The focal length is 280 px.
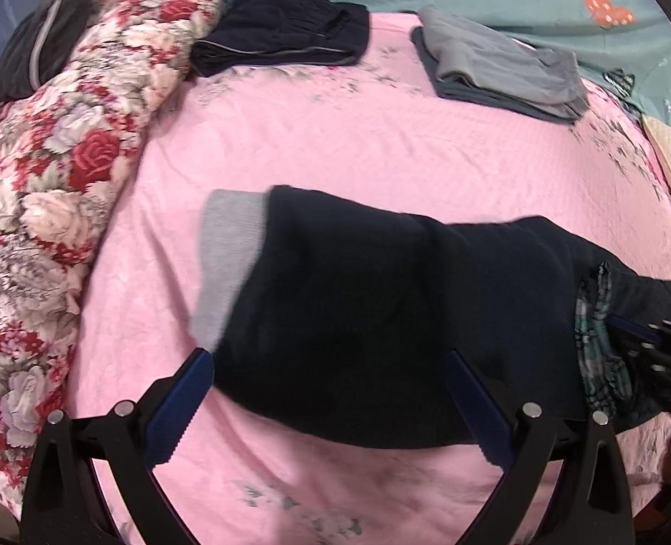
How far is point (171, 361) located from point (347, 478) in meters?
0.13

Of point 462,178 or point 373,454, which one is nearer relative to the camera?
point 373,454

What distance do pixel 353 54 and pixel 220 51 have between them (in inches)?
7.18

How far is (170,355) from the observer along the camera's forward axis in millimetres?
165

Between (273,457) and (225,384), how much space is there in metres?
0.06

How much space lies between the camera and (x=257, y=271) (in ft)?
0.43

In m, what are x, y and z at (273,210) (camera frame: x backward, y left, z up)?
(-0.140, 0.031, 0.031)

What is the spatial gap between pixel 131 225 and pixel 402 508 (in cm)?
30.8

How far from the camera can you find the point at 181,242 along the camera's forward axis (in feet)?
0.67

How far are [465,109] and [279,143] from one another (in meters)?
0.21

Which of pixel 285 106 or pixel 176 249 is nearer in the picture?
pixel 176 249

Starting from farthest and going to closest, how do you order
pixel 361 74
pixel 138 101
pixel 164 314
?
1. pixel 361 74
2. pixel 138 101
3. pixel 164 314

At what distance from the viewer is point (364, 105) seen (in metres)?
0.26

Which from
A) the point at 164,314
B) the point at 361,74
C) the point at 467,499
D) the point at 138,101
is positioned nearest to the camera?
the point at 467,499

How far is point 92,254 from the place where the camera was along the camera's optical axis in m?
0.20

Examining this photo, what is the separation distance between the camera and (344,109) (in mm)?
261

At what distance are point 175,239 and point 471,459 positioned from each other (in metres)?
0.26

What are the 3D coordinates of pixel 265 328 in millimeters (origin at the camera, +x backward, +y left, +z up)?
(-124, 31, -25)

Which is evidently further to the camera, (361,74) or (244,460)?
(361,74)

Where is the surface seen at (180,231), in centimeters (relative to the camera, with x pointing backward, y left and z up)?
(-20.9, 12.7, 3.4)

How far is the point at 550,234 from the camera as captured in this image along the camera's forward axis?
151mm

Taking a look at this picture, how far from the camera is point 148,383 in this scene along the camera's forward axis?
0.515ft

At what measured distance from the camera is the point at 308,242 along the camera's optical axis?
13.5 cm
